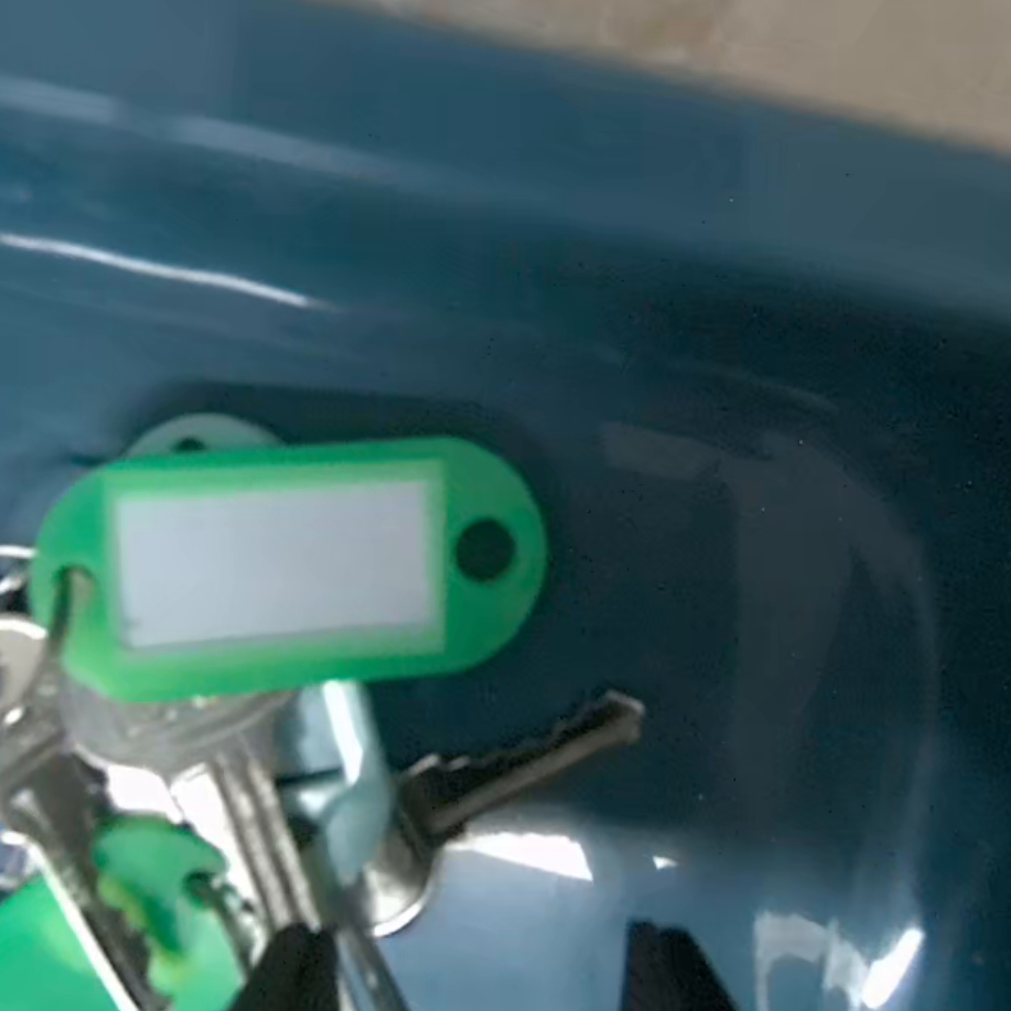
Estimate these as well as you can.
**Question:** What is the length of the green tag at (227,570) at its widest or tallest, whichever is longer?
**Answer:** Looks like 2.0 inches.

**Question:** width of the green tag at (227,570)?
**Answer:** Something like 0.9 inches.

**Question:** From the camera, how far is the green-tagged key at (3,982)?
**Answer:** About 4.4 inches.

